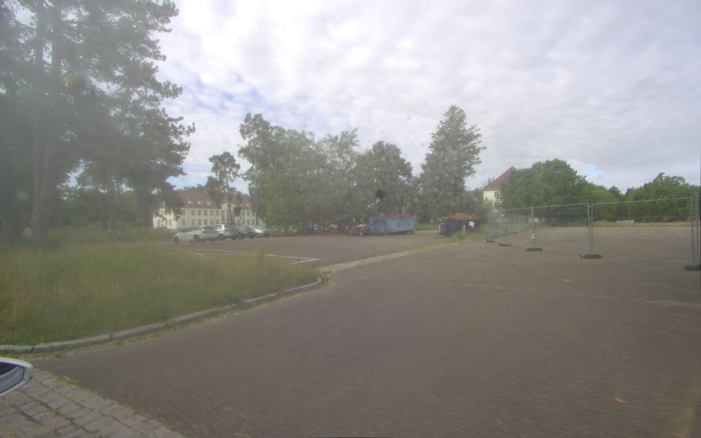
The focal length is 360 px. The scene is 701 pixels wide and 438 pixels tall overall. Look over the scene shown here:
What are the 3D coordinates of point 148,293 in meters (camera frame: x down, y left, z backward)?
(1.18, 3.67, -6.49)

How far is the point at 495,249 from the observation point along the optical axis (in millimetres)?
18516

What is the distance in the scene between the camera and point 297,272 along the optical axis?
9439 millimetres

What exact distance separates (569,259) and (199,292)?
1279 cm

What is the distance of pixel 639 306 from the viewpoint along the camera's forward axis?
639 centimetres

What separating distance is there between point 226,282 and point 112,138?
21701 mm

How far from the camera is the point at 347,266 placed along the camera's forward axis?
13.4 m

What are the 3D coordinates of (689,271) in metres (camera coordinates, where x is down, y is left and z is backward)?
(1.19, -9.29, -9.84)

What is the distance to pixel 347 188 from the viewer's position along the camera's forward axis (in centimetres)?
3299

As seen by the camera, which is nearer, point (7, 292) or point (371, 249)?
point (7, 292)

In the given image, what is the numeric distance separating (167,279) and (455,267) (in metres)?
8.36

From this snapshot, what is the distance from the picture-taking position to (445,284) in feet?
28.3

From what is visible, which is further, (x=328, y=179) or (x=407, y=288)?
(x=328, y=179)

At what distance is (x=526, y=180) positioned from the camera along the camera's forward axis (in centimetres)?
7200

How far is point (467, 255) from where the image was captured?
15.8 metres

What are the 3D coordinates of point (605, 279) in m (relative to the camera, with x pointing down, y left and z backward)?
(1.30, -6.34, -8.95)

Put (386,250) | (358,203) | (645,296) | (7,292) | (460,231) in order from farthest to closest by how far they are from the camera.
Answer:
(358,203), (460,231), (386,250), (645,296), (7,292)

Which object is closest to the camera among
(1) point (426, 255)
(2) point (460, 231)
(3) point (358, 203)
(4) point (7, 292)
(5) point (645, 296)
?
(4) point (7, 292)

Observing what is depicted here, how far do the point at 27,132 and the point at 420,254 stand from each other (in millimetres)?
24595

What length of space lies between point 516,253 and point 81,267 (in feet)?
51.8

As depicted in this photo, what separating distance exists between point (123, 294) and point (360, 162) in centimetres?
2817

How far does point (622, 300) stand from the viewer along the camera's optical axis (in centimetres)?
681

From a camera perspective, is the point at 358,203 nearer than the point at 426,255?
No
